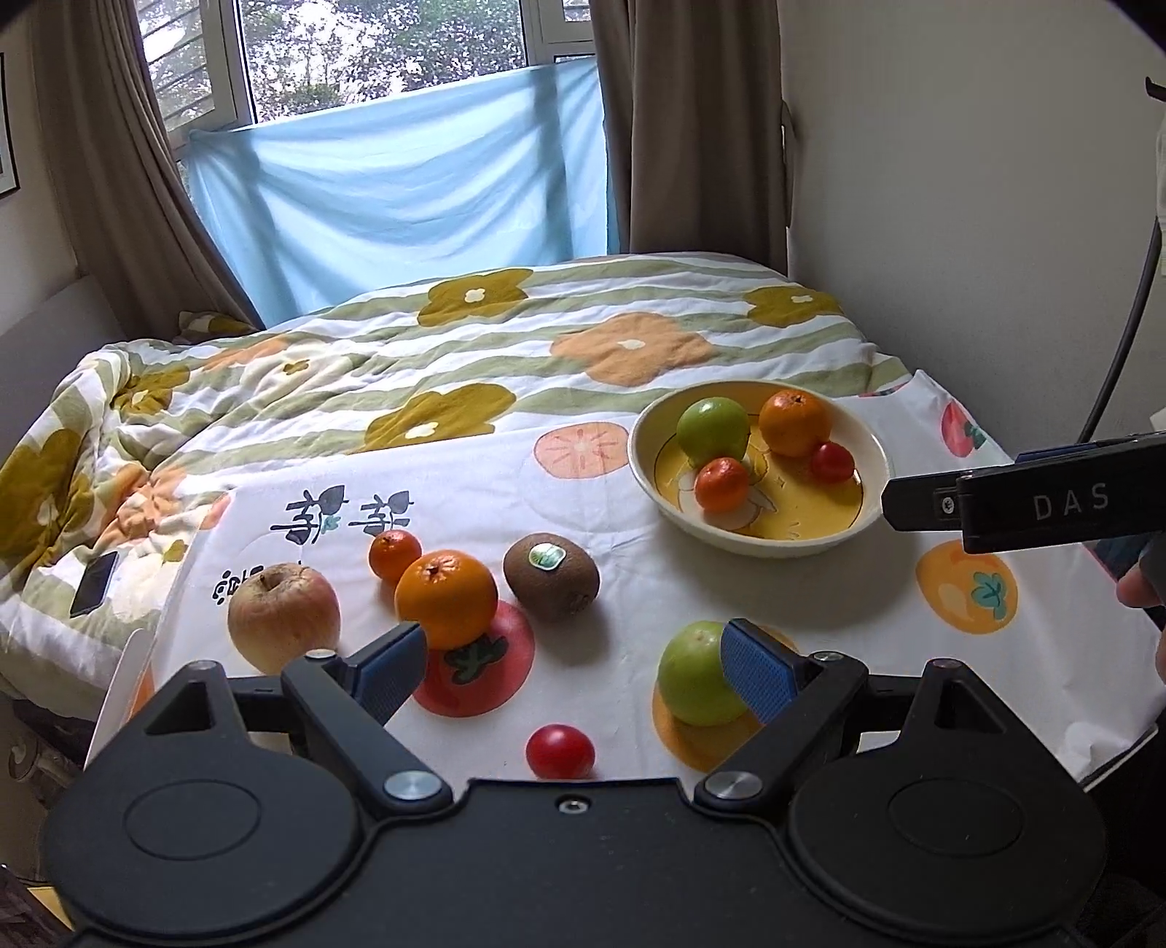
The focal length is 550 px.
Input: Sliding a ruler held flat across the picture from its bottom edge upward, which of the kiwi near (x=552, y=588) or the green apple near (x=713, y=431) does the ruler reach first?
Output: the kiwi
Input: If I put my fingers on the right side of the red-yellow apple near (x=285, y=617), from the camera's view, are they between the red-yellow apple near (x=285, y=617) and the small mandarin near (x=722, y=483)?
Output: yes
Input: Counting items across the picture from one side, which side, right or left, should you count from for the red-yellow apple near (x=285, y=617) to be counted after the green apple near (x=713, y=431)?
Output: right
